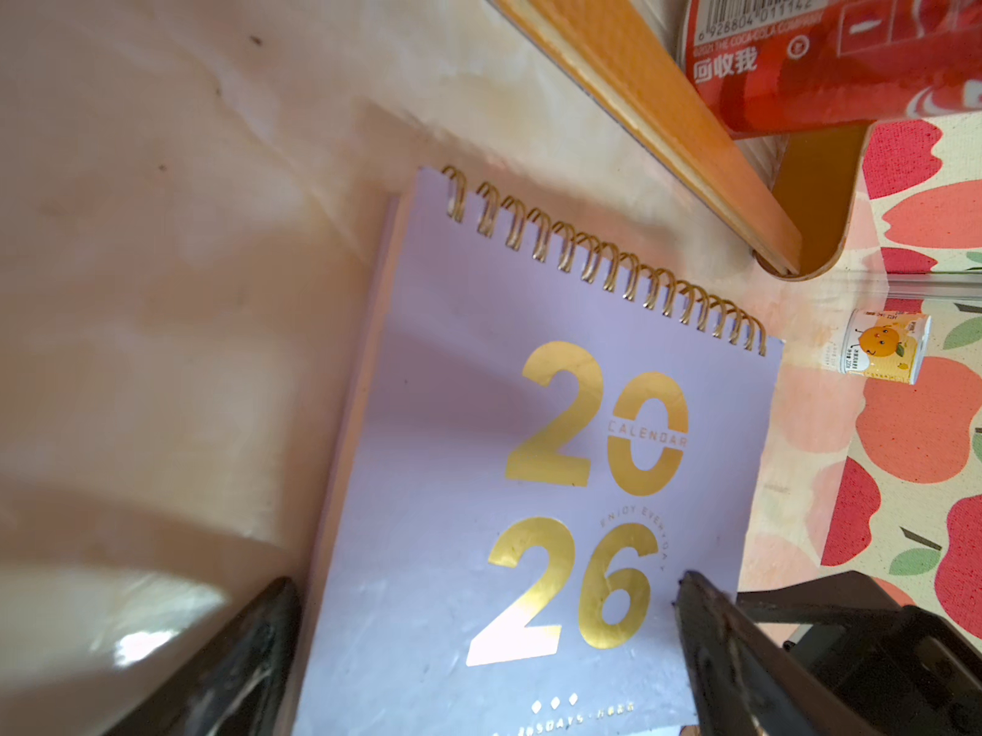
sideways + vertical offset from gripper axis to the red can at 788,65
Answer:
9.7 centimetres right; 10.8 centimetres up
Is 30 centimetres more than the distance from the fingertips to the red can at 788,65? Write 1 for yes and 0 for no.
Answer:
1
